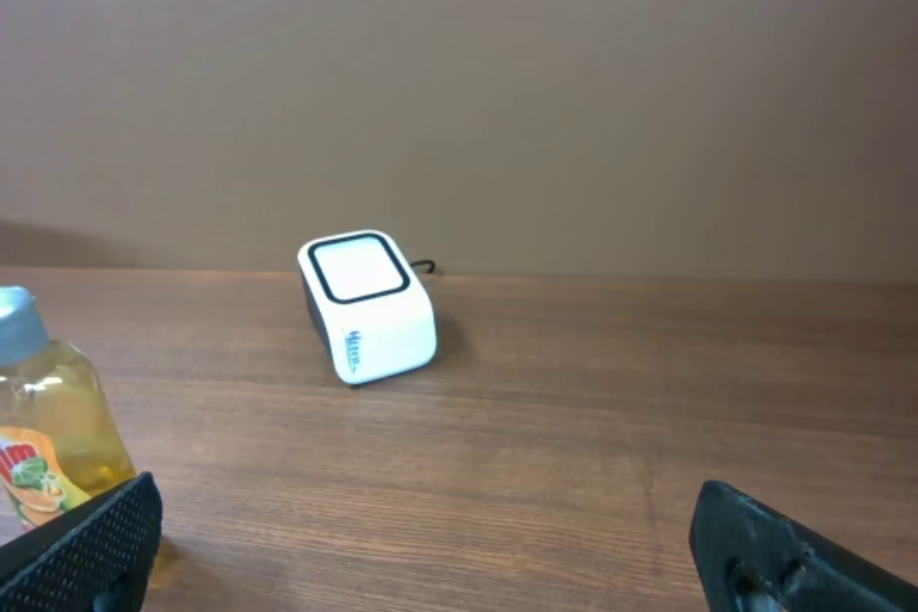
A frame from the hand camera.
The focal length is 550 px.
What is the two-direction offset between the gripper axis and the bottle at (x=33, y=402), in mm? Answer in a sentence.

The alignment correction needed for the bottle at (x=33, y=402) in gripper coordinates is 175 millimetres left and 69 millimetres down.

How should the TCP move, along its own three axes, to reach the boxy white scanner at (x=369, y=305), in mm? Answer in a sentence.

In the end effector's own frame, reaching the boxy white scanner at (x=369, y=305) takes a move of 47 millimetres left, 112 millimetres down and 329 millimetres forward.

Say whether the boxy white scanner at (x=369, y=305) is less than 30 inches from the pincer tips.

Yes.

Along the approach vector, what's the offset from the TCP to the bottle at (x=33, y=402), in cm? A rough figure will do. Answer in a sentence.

Measured along the approach axis, the fingertips are short of the bottle at (x=33, y=402) by 13 centimetres.

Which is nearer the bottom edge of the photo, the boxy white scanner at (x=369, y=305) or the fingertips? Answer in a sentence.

The fingertips are nearer the bottom of the photo than the boxy white scanner at (x=369, y=305).

